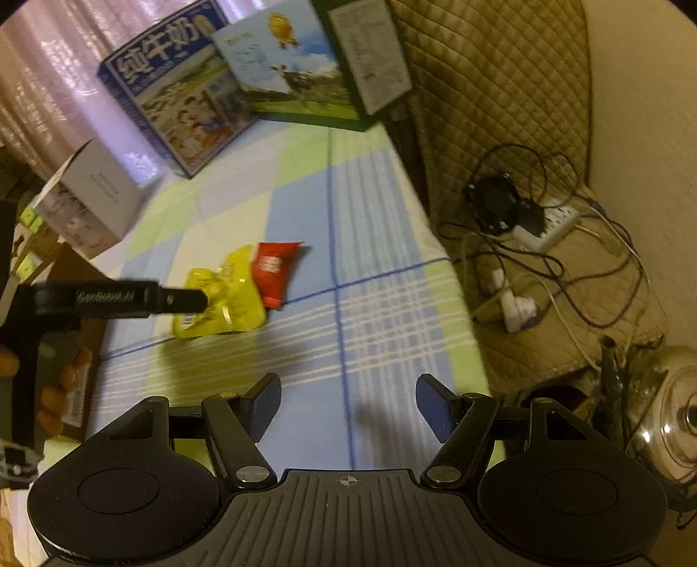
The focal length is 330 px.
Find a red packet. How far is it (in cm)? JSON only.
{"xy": [274, 257], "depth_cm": 27.9}
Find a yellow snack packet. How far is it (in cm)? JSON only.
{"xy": [235, 308], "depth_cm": 28.1}
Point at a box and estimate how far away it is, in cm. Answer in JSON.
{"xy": [310, 62], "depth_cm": 31.6}
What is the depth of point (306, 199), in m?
0.342
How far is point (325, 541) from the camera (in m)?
0.041
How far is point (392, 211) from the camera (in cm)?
29.0
